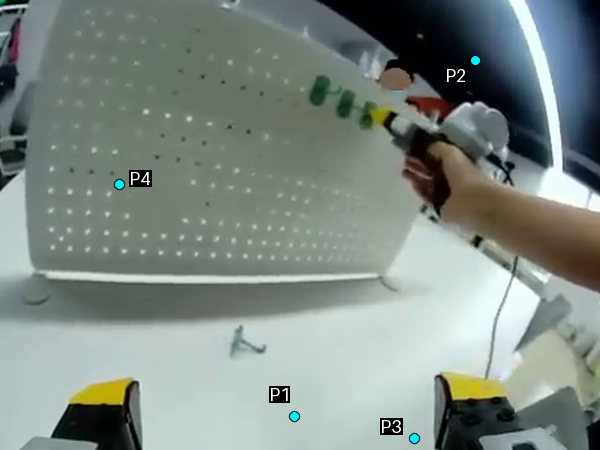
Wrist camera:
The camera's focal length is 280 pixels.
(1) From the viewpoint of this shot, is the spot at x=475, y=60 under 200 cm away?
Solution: no
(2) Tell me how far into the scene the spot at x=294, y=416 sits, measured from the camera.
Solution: approximately 24.6 cm
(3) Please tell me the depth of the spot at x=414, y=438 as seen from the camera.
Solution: approximately 25.0 cm
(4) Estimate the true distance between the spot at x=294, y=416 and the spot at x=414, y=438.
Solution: approximately 15.8 cm
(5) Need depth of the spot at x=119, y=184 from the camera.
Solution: approximately 27.9 cm
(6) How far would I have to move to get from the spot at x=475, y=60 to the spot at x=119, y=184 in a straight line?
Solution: approximately 403.3 cm
